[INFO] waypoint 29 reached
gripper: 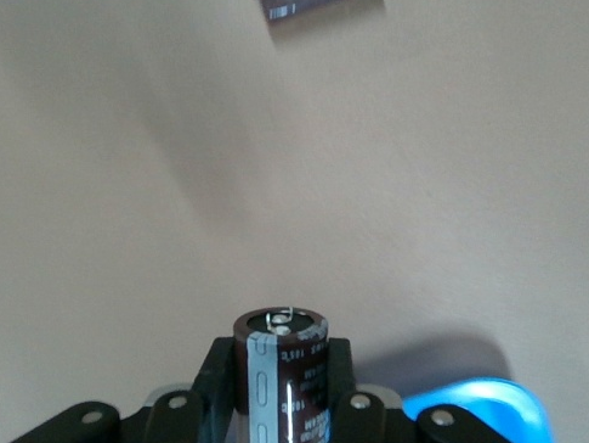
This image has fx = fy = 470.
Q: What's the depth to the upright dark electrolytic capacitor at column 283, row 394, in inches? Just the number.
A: 5.4
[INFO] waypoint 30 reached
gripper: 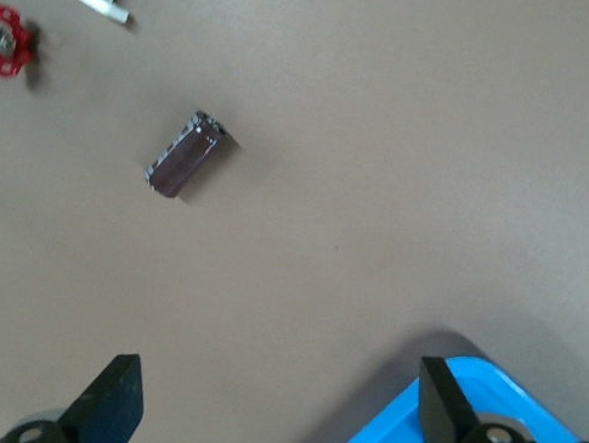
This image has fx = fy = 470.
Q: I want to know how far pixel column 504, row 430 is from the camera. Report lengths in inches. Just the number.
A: 4.2
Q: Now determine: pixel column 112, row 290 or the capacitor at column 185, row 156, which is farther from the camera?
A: pixel column 112, row 290
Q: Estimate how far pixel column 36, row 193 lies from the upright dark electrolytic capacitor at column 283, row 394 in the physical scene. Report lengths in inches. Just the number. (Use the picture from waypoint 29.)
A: 8.2
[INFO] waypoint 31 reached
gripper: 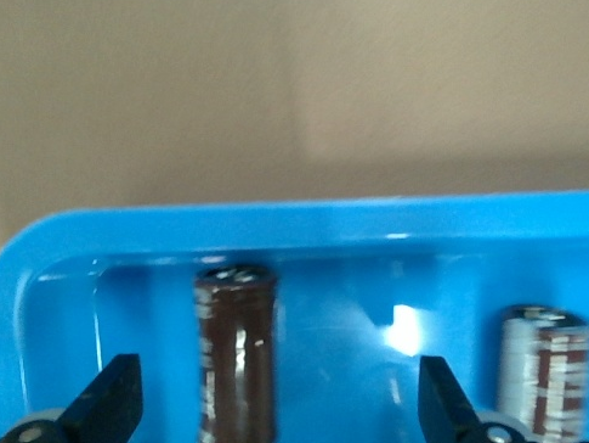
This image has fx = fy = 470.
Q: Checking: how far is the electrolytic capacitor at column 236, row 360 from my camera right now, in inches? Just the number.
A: 5.8
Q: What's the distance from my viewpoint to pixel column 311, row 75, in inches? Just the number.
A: 6.6
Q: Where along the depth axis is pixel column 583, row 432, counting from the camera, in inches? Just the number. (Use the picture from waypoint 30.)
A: 13.8
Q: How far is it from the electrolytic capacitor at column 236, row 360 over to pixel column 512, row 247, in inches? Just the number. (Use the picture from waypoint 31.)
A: 4.3
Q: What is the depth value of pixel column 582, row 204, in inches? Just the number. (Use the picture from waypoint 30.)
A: 12.6
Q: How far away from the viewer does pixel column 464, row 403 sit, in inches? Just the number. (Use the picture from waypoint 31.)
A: 4.8
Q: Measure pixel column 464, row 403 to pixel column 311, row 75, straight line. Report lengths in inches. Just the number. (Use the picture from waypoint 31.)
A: 4.6
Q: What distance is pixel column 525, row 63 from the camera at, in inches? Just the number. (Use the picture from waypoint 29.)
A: 9.6
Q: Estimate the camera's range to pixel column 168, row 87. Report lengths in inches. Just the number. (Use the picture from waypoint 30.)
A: 13.7
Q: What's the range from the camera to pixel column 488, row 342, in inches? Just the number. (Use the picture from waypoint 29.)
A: 11.3
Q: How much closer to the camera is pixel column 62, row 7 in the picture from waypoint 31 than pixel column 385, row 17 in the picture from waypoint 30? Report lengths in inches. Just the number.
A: 5.9
